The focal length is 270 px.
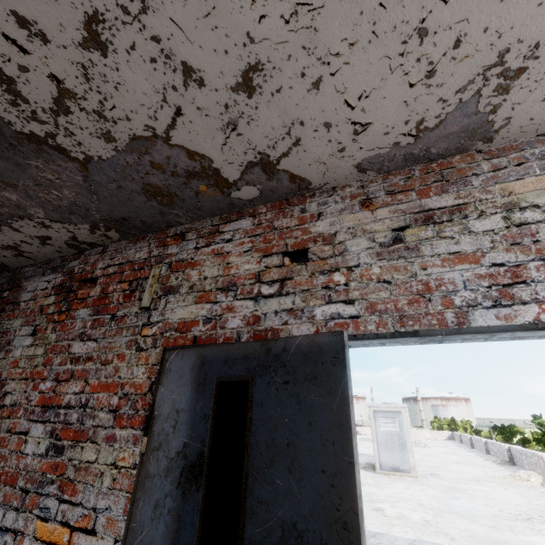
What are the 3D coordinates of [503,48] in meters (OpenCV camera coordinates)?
(0.95, -0.92, 1.12)

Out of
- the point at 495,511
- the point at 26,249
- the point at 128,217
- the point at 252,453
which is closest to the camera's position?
the point at 252,453

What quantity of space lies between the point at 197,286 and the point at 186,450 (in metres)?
0.96

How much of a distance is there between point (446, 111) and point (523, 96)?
32 cm

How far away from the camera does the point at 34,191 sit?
1.97m

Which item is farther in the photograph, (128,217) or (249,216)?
(128,217)

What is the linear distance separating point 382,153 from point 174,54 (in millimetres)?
1163

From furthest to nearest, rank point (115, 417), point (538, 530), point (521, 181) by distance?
point (538, 530), point (115, 417), point (521, 181)

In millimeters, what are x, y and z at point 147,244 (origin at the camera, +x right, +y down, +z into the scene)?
(-1069, -237, 2334)

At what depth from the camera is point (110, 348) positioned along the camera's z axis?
6.44 feet

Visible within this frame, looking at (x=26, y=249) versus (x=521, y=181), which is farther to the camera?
(x=26, y=249)

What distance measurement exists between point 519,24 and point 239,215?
64.8 inches

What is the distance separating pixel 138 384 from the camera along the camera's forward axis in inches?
68.0

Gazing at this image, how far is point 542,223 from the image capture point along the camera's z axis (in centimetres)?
125

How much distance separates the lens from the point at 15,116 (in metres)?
1.46

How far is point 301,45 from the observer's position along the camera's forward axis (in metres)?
1.13

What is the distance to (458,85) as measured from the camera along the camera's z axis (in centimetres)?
125

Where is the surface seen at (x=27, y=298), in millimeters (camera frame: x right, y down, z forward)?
(-2430, 258, 2705)

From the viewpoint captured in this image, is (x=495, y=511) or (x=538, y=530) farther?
(x=495, y=511)

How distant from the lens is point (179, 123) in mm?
1458

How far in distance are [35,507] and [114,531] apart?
0.66 meters

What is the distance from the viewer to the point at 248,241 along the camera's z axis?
6.25ft

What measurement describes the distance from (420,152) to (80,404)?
2678mm
